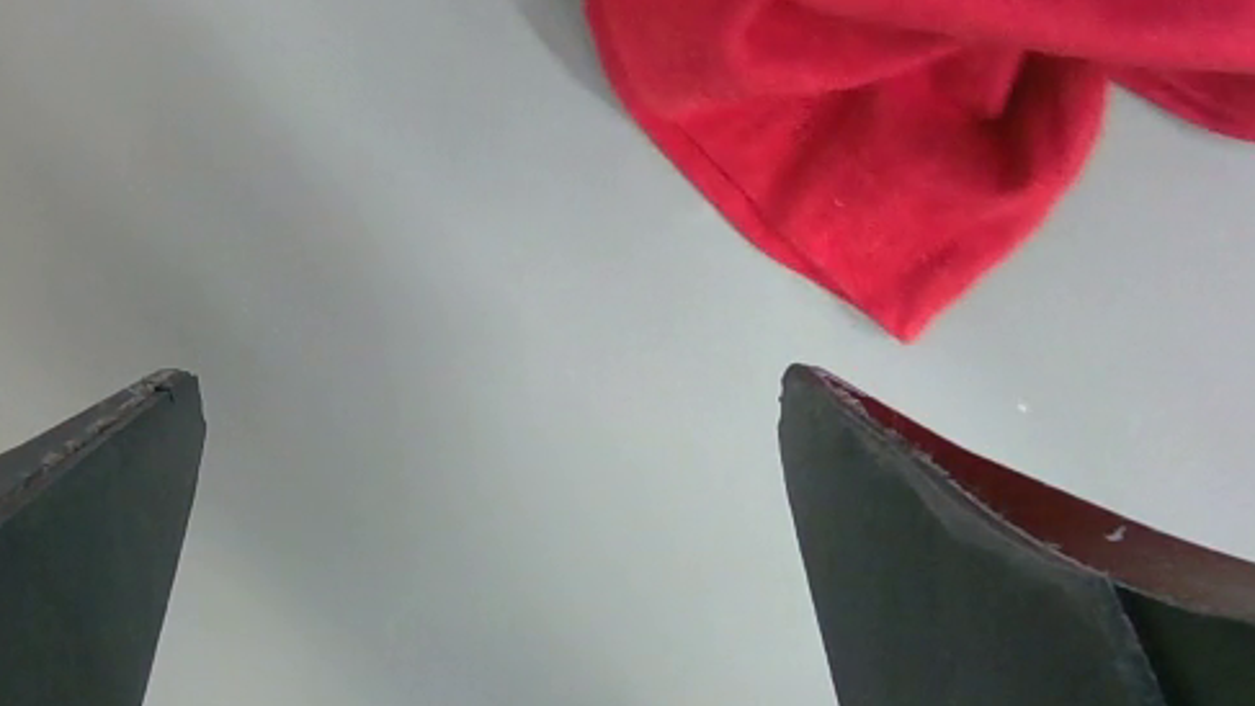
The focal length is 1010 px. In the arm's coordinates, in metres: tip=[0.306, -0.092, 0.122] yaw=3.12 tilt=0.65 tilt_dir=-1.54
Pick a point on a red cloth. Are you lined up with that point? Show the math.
Red cloth: at (880, 57)
Going straight down, the gripper lands at: (508, 248)
Error right in the picture ≈ 0.079 m
Error up in the picture ≈ 0.048 m
Picture right, in the arm's axes = (cos(yaw), sin(yaw)) = (cos(3.12), sin(3.12)) = (-1.000, 0.022)
Picture up, in the arm's axes = (-sin(yaw), cos(yaw)) = (-0.022, -1.000)
Move = error right * picture right + error up * picture up = 0.079 * (-1.000, 0.022) + 0.048 * (-0.022, -1.000) = (-0.080, -0.046) m
New position = tip + move = (0.306, -0.092) + (-0.080, -0.046) = (0.226, -0.138) m
Distance to move = sqrt((-0.080)^2 + (-0.046)^2) = 0.092 m
Lined up (within 0.02 m)? 0.092 >= 0.02, so no
